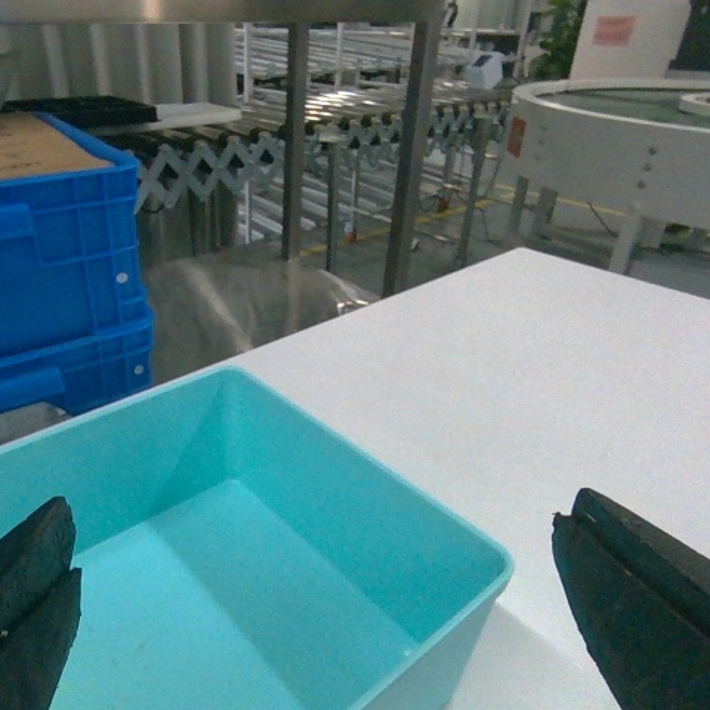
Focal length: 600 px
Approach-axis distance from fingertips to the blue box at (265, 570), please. ~19.8 centimetres
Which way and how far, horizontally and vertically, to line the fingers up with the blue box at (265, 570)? left: 1.2 centimetres and down: 24.4 centimetres
